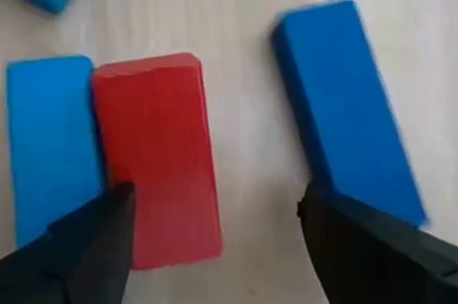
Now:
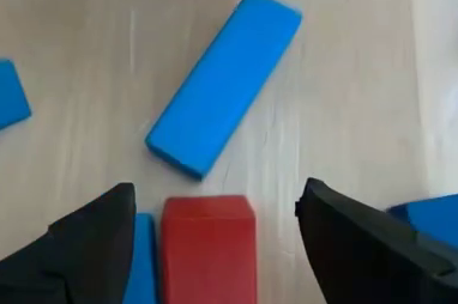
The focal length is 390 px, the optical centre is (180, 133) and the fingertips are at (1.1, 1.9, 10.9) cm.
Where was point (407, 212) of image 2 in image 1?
[285, 28]
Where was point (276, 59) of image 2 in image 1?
out of view
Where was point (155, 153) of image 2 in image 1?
out of view
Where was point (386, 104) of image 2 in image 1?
out of view
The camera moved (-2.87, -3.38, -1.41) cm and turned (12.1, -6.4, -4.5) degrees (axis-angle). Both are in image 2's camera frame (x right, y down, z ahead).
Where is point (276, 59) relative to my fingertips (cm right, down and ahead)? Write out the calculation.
Match in image 1: out of view, so can't triangulate
Depth by eye ≈ 14.6 cm
Right of the camera = (x - centre x) · depth / focal length = (276 - 180) · 14.6 / 390 = 3.6 cm
Down from the camera = (y - centre y) · depth / focal length = (59 - 133) · 14.6 / 390 = -2.8 cm
Offset = (right, down, depth) - fingertips = (3.6, -2.8, 14.6) - (1.1, 1.9, 10.9) = (2.5, -4.7, 3.7) cm
Would the fingertips close on that exact spot? no
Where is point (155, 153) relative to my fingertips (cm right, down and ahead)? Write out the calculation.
Match in image 1: out of view, so can't triangulate
Depth by eye ≈ 14.2 cm
Right of the camera = (x - centre x) · depth / focal length = (155 - 180) · 14.2 / 390 = -0.9 cm
Down from the camera = (y - centre y) · depth / focal length = (153 - 133) · 14.2 / 390 = 0.7 cm
Offset = (right, down, depth) - fingertips = (-0.9, 0.7, 14.2) - (1.1, 1.9, 10.9) = (-2.0, -1.2, 3.3) cm
Would the fingertips close on that exact spot? no
